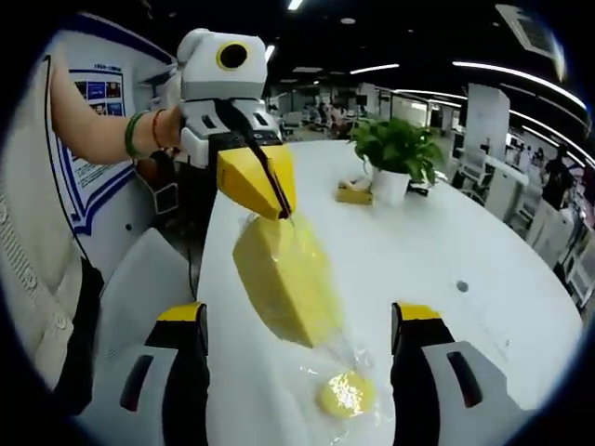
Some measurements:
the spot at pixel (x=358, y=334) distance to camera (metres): 0.30
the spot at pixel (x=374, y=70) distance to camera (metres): 4.09
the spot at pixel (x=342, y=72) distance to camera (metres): 4.39
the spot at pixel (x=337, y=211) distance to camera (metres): 0.65
